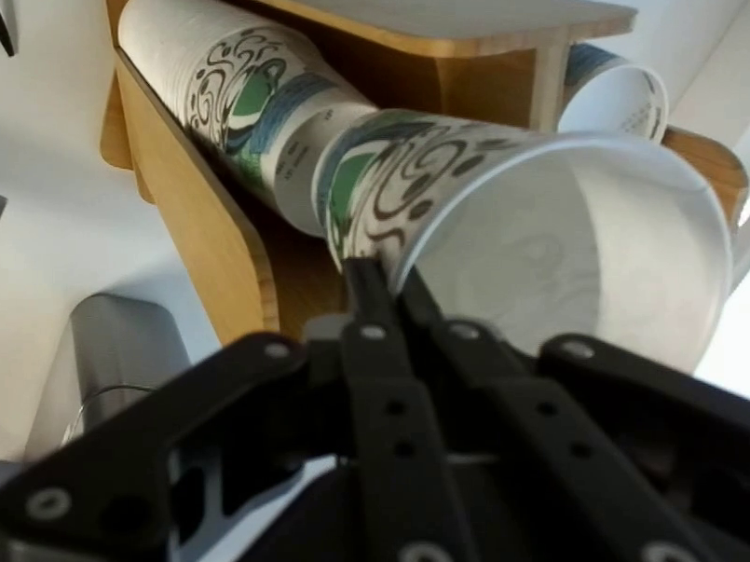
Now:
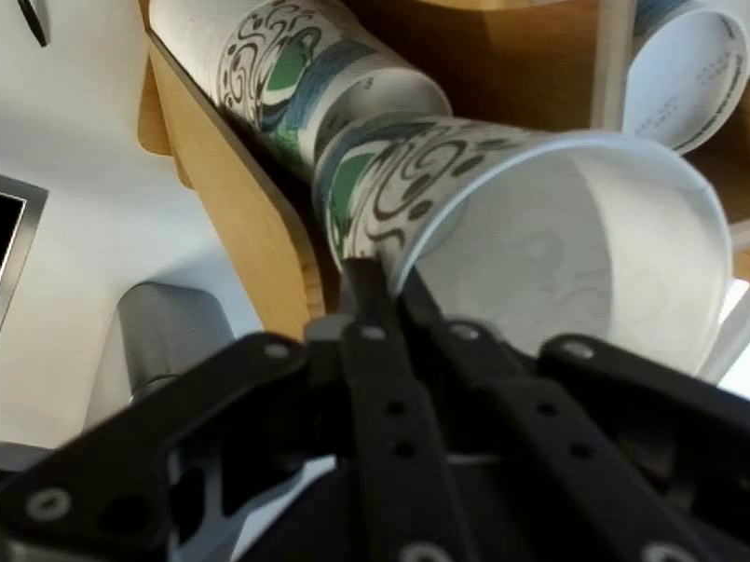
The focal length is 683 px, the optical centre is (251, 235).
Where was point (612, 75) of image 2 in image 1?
[545, 120]
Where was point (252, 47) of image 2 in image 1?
[220, 73]
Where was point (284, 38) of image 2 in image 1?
[251, 67]
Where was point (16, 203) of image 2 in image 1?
out of view
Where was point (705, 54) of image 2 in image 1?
[629, 105]
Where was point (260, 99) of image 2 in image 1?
[226, 123]
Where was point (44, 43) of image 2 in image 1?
[11, 53]
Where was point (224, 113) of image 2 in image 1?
[189, 133]
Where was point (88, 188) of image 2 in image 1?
[48, 199]
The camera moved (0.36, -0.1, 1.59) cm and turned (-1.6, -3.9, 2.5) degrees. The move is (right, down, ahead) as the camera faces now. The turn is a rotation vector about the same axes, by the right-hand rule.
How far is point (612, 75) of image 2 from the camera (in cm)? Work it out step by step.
In image 1: (545, 120)
Lens distortion: small
With the camera's turn undone = (545, 120) rotated by (1.6, 3.9, -2.5) degrees = (598, 82)
Shift in x = 598 − 612 = -14 px
Pixels from centre = 598 − 251 = 347 px
Depth = (focal length × move right − pixels from centre × move ahead) / shift = (683 × 0.36 − 347 × 1.59) / (-14) = (245.88 − 551.73) / (-14) = -305.85 / (-14) = 21.8 cm
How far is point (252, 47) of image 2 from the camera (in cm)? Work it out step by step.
In image 1: (220, 73)
Lens distortion: small
With the camera's turn undone = (220, 73) rotated by (1.6, 3.9, -2.5) degrees = (259, 53)
Shift in x = 259 − 252 = 7 px, too small to triangulate
Depth ≈ 31.8 cm
